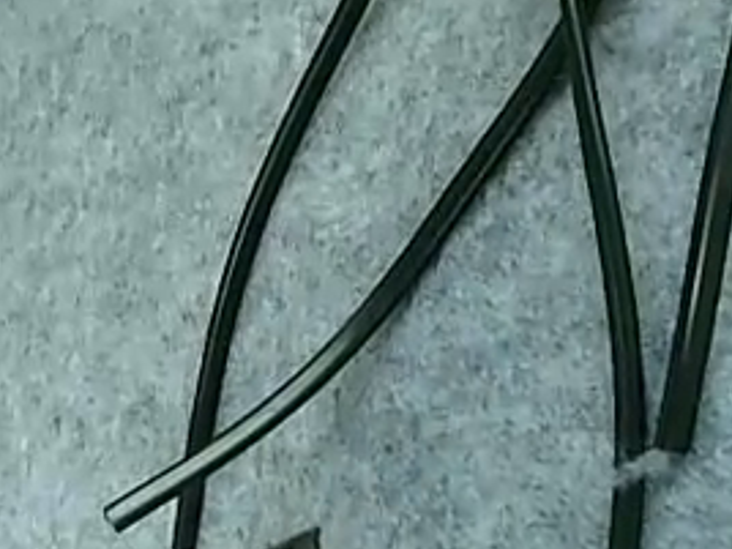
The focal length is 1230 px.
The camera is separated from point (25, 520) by twenty-nine centimetres.
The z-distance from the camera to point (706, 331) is seventeen centimetres.
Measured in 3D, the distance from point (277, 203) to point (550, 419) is eight centimetres.
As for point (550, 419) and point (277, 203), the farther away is point (277, 203).
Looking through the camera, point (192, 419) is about twenty-five centimetres away.
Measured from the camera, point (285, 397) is twenty-two centimetres away.
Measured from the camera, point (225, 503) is twenty-four centimetres away.
